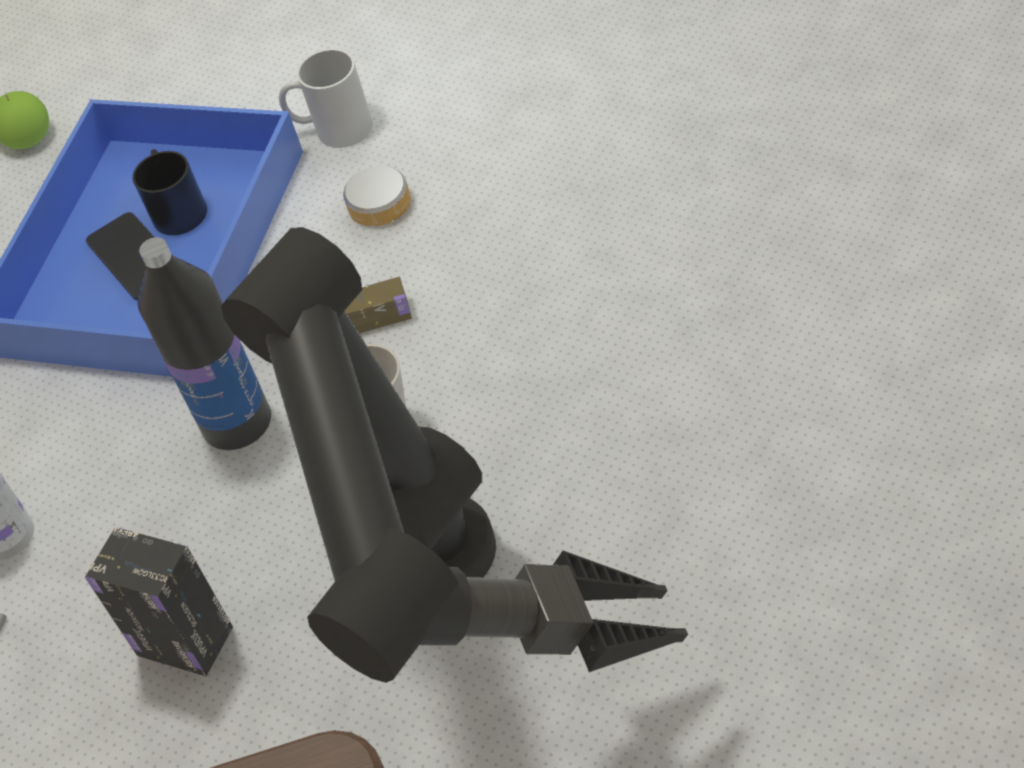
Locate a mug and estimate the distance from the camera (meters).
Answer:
(170,192), 2.297 meters

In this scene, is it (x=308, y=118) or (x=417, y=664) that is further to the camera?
(x=308, y=118)

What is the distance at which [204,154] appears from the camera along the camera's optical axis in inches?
96.27

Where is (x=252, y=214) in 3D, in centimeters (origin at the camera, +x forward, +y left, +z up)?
(228.7, 33.6, 21.9)

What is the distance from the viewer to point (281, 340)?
1.65 meters

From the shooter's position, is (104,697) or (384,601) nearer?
(384,601)

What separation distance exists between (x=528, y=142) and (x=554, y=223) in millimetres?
157

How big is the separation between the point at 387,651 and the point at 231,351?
23.65 inches

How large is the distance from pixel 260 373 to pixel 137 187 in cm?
32.5

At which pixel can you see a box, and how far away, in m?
(160, 600), 1.800 m

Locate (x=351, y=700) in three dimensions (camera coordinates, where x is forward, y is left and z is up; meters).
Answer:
(1.873, 0.170, -0.335)

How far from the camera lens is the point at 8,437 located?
7.173 feet

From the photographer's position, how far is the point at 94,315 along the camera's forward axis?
7.506ft

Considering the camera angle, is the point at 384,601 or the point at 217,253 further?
the point at 217,253

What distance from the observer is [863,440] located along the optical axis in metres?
1.97

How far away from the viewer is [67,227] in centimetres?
240.0

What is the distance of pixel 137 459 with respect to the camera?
212.9 cm

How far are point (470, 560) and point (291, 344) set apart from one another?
388mm

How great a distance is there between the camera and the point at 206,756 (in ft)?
6.11
